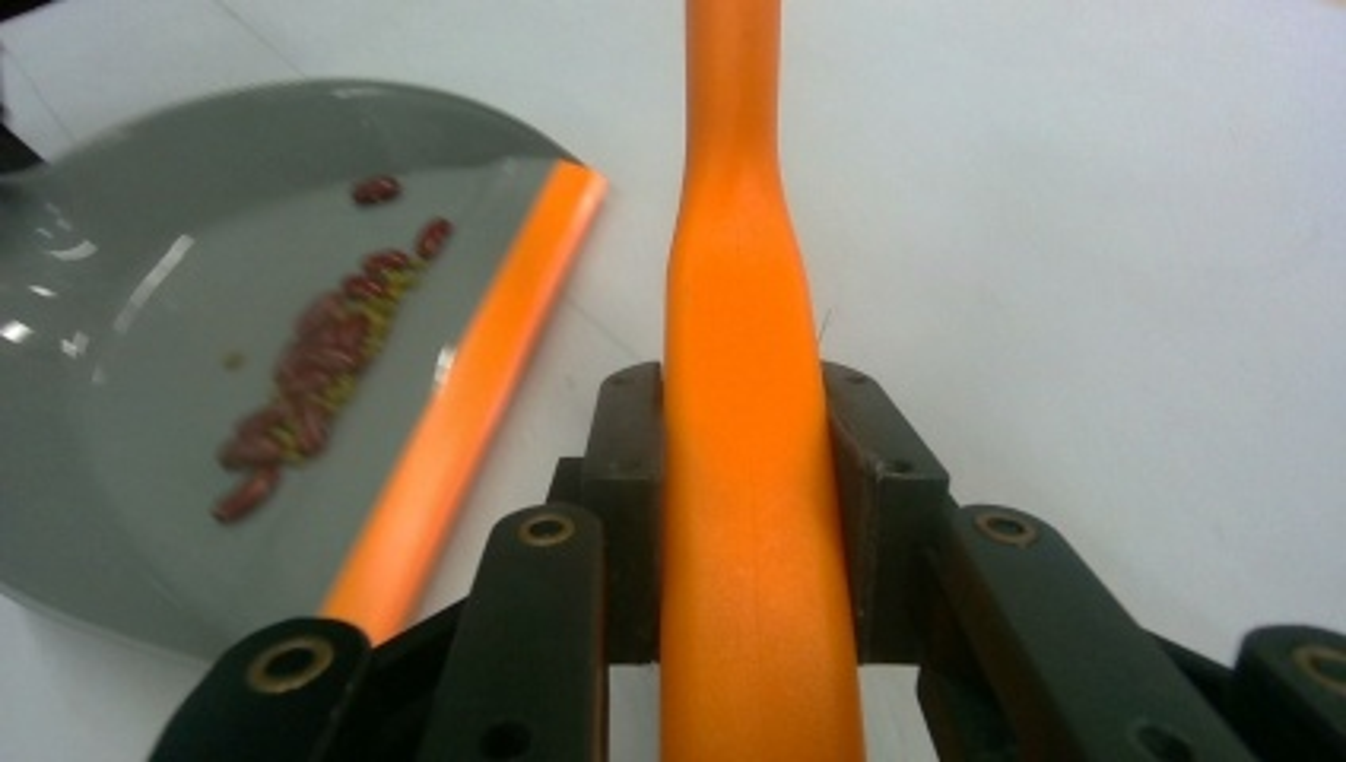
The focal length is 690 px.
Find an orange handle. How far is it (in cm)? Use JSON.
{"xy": [388, 563], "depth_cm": 16.1}
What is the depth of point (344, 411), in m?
0.202
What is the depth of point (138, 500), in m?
0.192
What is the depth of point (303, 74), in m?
0.299
